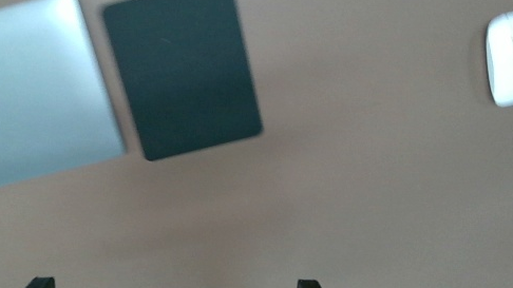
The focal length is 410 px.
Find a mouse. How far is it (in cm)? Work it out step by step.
Location: (512, 35)
Opposite edges: (511, 12), (511, 104)
Apparent size = 104 - 12 = 92 px
True size ≈ 12.0 cm
Distance = focal length · true size / apparent size = 410 · 12.0 / 92 = 53.5 cm
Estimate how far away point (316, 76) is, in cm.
52.2
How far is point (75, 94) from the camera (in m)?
0.509
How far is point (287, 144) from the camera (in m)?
0.549
